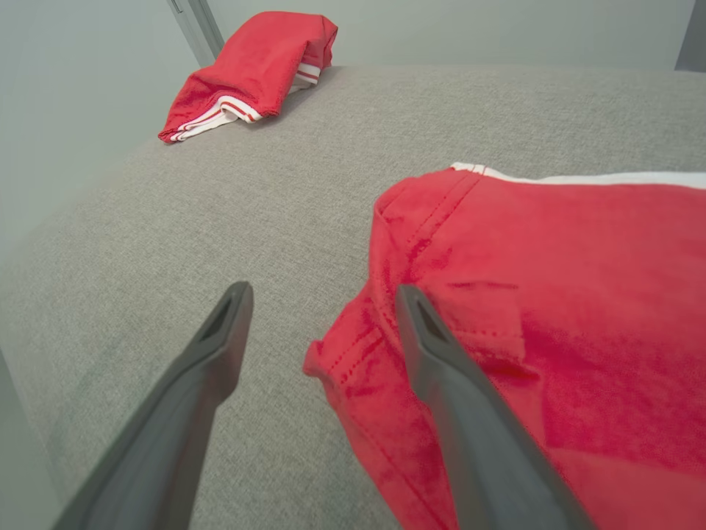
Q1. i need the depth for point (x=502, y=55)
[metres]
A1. Roughly 0.605 metres.

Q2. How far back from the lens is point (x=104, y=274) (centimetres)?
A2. Maybe 27.6 centimetres.

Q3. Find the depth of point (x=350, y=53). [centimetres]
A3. Looks like 76.2 centimetres.

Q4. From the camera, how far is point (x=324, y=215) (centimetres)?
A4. Point (x=324, y=215) sits about 23.9 centimetres away.

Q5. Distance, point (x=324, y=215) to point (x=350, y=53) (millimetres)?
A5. Best guess: 666 millimetres.

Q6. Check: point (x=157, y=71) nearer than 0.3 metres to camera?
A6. no

